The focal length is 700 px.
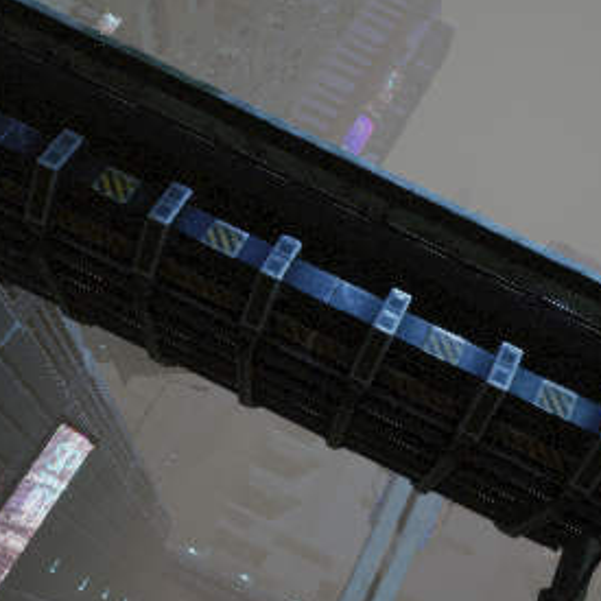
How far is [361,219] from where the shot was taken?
309 inches

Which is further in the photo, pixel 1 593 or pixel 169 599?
pixel 169 599

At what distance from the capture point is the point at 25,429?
70.0 feet

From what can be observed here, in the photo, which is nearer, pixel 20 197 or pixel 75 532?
pixel 20 197

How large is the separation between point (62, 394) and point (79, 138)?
16.0m

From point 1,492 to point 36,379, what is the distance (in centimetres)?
401

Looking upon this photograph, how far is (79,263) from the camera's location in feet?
27.7

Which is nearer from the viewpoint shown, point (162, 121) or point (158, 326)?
point (162, 121)

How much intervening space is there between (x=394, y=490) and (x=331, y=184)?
78.9 feet

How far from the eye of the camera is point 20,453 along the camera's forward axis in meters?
21.7

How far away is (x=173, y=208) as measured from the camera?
7.88 m

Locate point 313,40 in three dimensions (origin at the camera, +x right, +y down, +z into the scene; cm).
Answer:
(187, -2709, 7842)

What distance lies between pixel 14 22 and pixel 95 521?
26.8 m

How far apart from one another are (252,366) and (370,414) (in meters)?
1.52

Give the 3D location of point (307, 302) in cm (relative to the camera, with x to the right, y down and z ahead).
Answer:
(10, 7, 781)

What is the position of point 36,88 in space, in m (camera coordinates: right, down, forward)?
(-2.87, -2.28, 8.44)

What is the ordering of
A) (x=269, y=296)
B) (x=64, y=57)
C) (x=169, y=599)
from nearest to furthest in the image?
(x=269, y=296) < (x=64, y=57) < (x=169, y=599)

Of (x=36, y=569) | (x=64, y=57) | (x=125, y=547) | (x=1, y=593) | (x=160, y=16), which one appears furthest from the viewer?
(x=160, y=16)

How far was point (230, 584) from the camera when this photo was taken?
181ft

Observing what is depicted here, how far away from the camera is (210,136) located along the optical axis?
831 centimetres

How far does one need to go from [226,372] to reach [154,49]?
50.4 m

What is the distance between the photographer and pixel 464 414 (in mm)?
7380

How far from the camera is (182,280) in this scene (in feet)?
26.1
